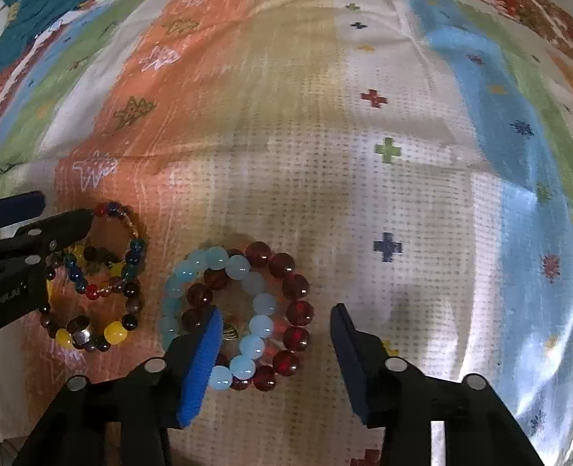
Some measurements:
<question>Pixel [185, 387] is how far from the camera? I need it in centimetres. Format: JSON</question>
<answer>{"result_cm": 6.8}</answer>
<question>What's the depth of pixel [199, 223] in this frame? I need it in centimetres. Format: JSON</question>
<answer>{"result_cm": 15.3}</answer>
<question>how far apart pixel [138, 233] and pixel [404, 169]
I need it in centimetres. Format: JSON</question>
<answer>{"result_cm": 16.4}</answer>
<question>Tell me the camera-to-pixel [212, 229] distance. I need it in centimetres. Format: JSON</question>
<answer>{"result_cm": 15.1}</answer>
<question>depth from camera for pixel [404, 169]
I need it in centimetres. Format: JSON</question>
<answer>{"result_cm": 15.0}</answer>
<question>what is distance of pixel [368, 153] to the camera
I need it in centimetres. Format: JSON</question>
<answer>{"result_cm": 15.3}</answer>
